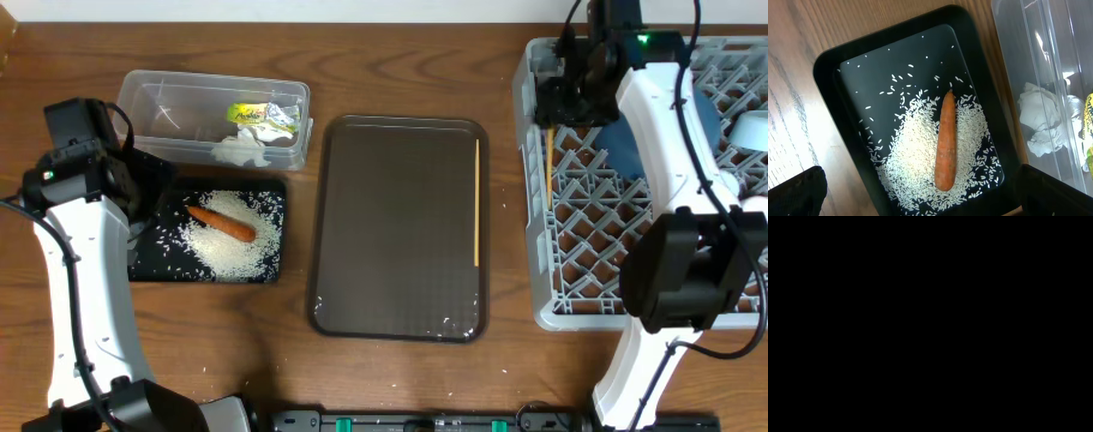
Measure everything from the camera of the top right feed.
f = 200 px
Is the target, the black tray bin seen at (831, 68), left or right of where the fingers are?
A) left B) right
A)
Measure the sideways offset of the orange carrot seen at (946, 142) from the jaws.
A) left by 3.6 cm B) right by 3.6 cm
B)
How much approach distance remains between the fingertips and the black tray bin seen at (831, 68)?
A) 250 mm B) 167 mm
B)
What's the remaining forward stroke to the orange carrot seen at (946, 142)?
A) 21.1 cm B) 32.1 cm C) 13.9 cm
C)
